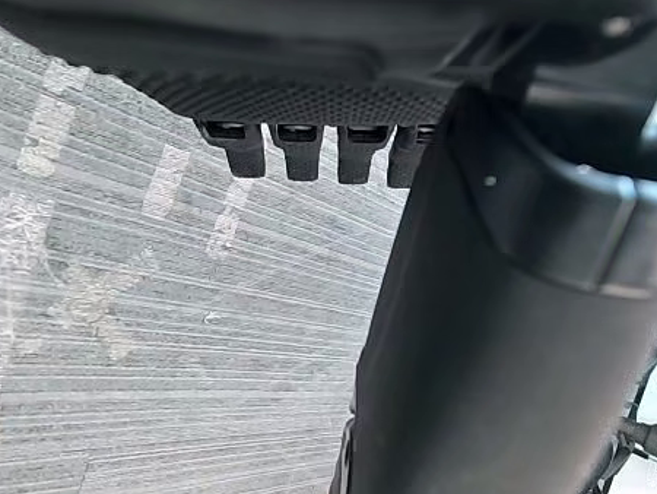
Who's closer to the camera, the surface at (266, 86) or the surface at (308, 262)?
The surface at (266, 86).
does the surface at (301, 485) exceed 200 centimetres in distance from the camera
No.
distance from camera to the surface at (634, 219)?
4.0 centimetres.
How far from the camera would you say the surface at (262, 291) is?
80.4 centimetres.
